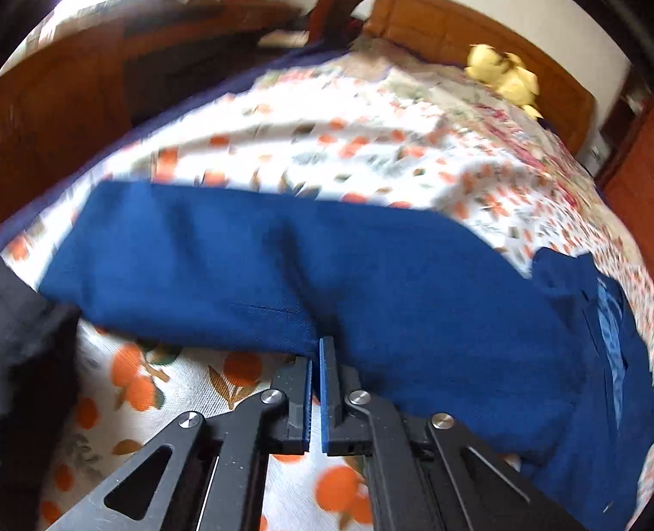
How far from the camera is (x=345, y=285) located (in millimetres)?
137

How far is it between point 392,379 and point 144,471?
0.117 meters

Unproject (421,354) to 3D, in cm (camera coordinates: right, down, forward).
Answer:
(5.3, 4.8, 13.5)

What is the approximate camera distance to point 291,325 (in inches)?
4.34

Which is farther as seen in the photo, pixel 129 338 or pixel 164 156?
pixel 164 156

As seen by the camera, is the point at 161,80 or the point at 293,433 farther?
the point at 161,80

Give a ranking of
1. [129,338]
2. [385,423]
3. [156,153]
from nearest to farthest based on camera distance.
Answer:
[385,423] → [129,338] → [156,153]

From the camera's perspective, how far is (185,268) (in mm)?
116

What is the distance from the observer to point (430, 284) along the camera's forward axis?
154 mm

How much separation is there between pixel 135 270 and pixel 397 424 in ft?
0.448

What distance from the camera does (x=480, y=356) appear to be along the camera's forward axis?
0.145 metres

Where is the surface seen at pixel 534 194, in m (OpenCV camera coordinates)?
(0.279, -0.100, 0.267)

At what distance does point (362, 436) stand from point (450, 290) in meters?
0.120

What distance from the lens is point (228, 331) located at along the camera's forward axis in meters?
0.107

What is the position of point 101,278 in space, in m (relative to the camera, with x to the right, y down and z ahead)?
(-0.122, 0.005, 0.106)

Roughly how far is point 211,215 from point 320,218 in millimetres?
62

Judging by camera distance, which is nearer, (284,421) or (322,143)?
(284,421)

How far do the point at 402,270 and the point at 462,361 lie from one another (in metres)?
0.069

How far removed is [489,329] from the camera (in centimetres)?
15.4

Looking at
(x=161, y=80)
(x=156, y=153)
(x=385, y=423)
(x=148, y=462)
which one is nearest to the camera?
(x=148, y=462)

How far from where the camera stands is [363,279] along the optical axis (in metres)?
0.142

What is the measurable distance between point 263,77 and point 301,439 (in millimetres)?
432

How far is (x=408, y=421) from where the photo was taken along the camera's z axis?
0.068 metres
